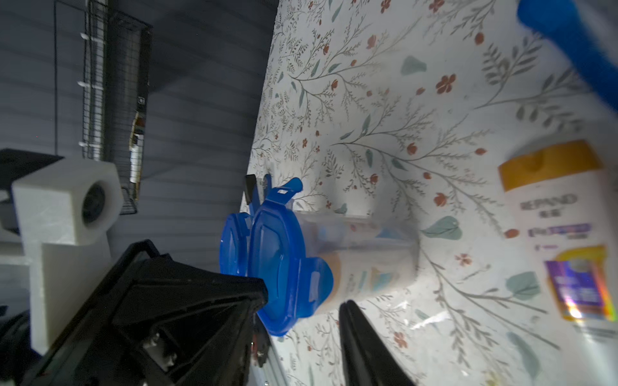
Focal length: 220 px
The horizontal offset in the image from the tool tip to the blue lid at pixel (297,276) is 0.2 cm to the left.
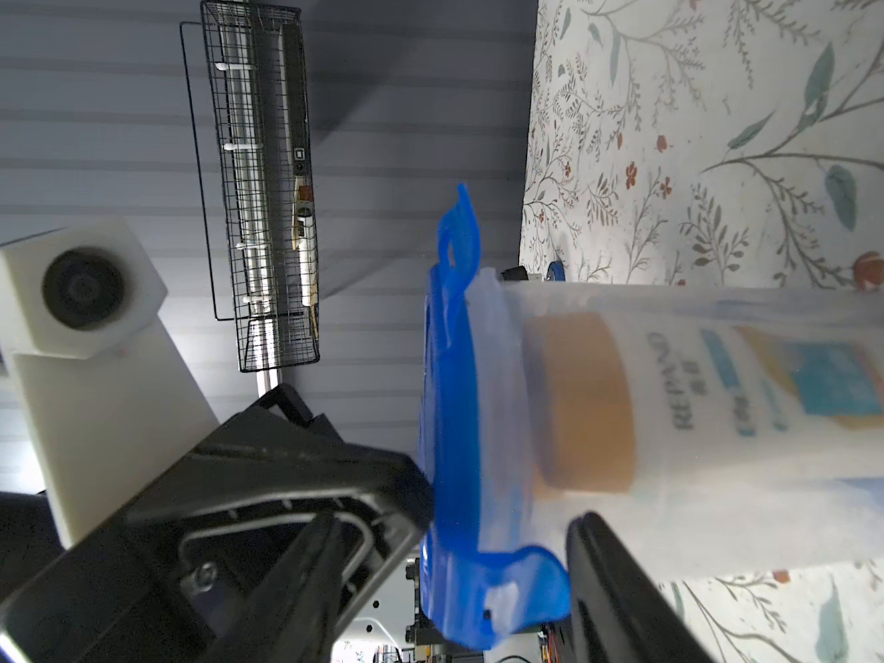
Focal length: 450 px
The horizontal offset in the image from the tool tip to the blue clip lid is 0.9 cm to the right.
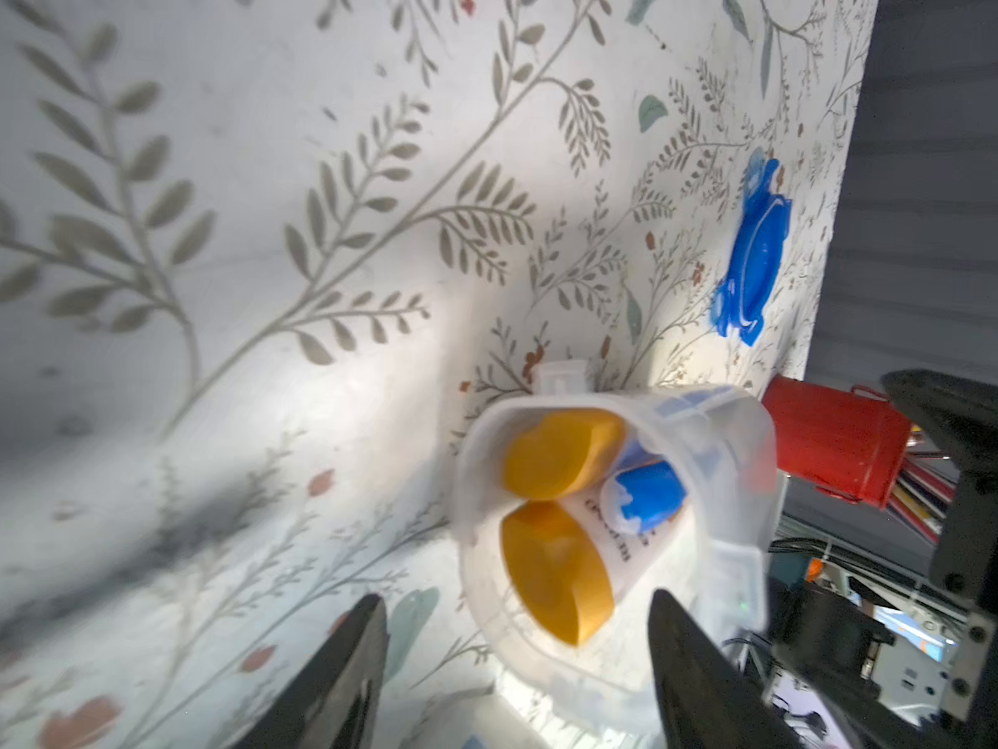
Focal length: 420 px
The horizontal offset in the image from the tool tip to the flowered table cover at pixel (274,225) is 4.7 cm to the left.
